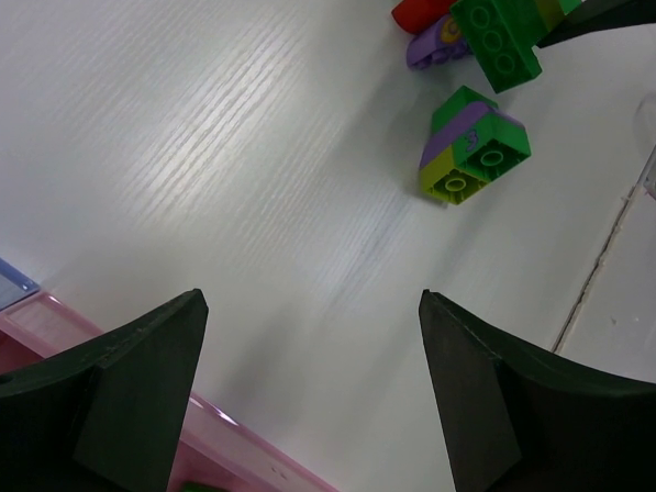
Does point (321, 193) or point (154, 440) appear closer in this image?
point (154, 440)

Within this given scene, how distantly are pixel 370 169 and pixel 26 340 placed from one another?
207mm

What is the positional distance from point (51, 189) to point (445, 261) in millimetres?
245

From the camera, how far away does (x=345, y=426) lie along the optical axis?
0.28 meters

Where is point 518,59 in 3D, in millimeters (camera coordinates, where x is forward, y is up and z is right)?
(256, 111, 114)

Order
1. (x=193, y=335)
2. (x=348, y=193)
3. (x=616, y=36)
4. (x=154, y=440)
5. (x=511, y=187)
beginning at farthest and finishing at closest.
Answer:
(x=616, y=36) > (x=511, y=187) > (x=348, y=193) > (x=193, y=335) > (x=154, y=440)

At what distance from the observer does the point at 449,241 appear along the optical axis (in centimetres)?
31.0

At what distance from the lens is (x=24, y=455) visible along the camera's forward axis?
6.3 centimetres

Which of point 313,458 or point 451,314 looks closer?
point 451,314

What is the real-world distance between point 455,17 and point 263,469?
273 mm

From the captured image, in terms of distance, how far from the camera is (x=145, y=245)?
0.756 ft

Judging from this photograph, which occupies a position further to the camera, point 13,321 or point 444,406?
point 13,321

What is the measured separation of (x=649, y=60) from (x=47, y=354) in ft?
1.70

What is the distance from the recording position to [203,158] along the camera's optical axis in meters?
0.24

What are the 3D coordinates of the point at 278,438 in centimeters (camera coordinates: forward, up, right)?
(26.2, -11.8, -3.0)

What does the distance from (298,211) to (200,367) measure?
107 mm

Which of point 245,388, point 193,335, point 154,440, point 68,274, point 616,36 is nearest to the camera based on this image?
point 154,440

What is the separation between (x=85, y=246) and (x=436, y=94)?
0.24 metres

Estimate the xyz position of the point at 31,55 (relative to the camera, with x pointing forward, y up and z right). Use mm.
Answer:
(209, 93, -144)

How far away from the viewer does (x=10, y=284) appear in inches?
7.33

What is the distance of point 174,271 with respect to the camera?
23.6 centimetres

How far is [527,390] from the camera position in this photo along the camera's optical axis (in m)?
0.07

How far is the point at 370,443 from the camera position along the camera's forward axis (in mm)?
287
